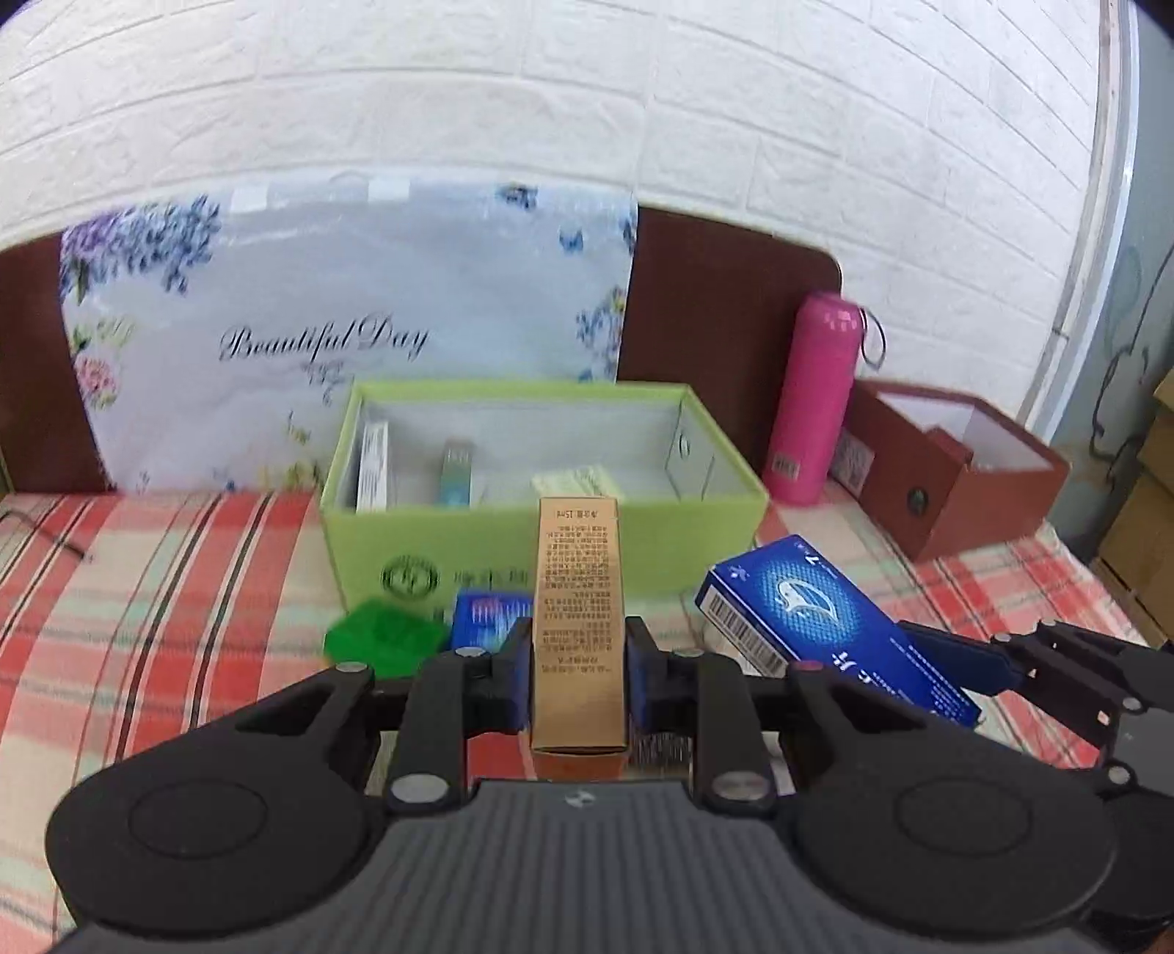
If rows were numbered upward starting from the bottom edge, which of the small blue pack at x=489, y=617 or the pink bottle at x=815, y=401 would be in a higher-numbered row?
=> the pink bottle
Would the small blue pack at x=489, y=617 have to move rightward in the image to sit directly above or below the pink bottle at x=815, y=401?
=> yes
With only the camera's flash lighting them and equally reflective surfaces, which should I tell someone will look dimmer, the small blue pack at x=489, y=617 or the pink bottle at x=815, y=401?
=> the pink bottle
